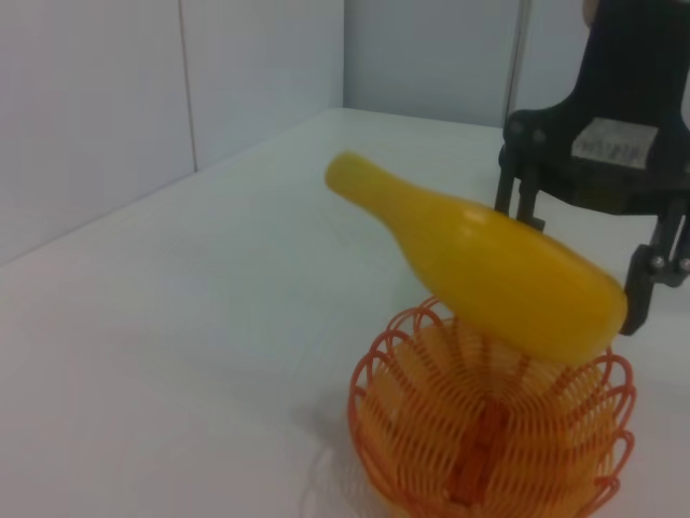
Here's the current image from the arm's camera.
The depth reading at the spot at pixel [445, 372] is 370 mm.
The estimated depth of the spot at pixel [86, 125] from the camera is 552 mm.
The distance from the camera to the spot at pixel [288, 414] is 362 mm.
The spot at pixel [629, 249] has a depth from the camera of 552 mm.
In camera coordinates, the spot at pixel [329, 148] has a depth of 794 mm.
